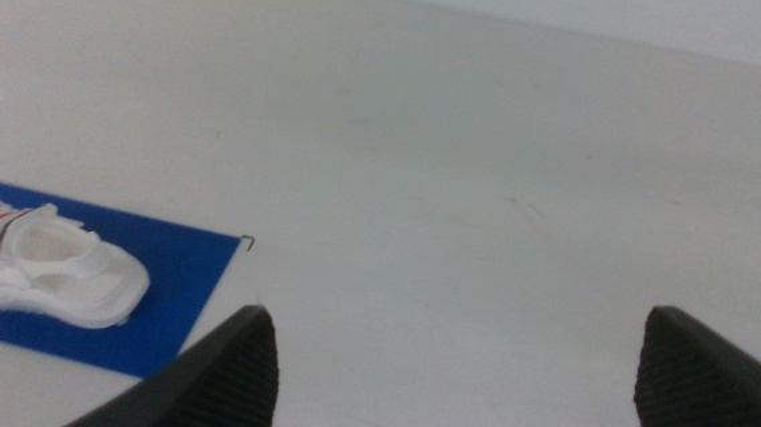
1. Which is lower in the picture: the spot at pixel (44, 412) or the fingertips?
The spot at pixel (44, 412).
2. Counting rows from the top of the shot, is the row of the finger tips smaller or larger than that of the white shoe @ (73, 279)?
Larger.
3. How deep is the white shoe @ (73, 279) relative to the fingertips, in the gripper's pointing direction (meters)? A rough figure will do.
Around 0.19 m.
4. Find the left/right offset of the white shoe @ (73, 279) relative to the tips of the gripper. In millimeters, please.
Left 202 mm.
